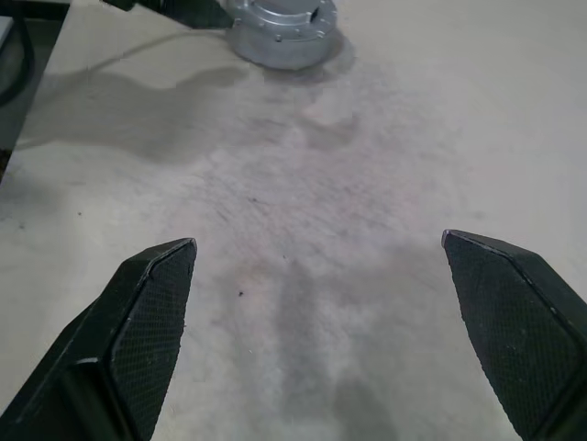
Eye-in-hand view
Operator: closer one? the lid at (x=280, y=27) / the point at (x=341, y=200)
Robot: the point at (x=341, y=200)
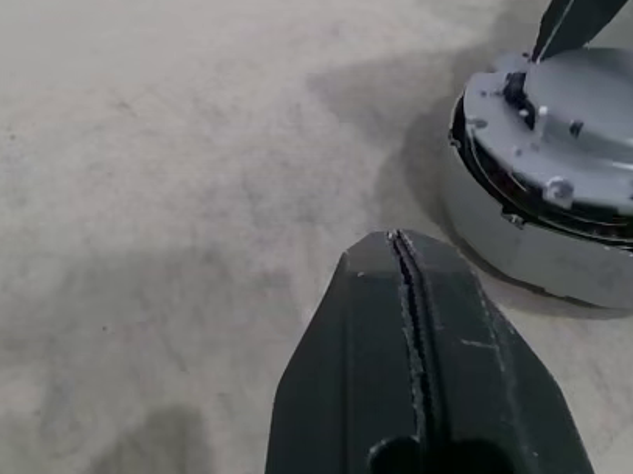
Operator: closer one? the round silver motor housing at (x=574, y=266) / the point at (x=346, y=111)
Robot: the round silver motor housing at (x=574, y=266)
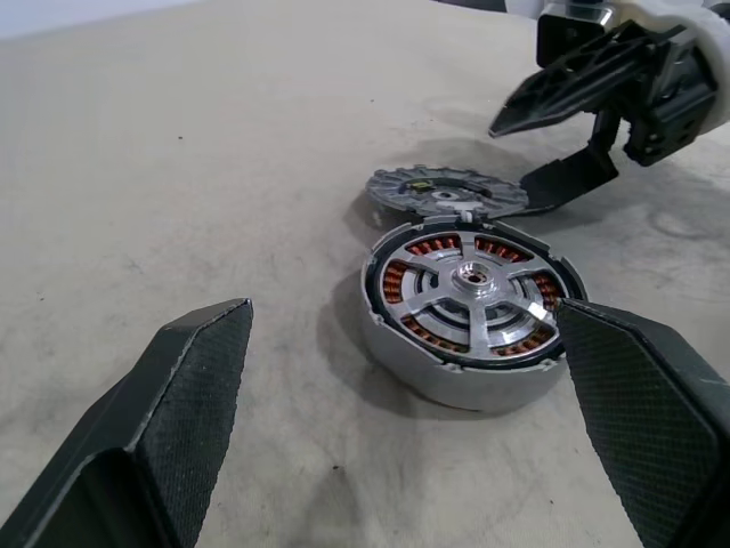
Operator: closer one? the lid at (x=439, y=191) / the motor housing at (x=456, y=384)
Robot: the motor housing
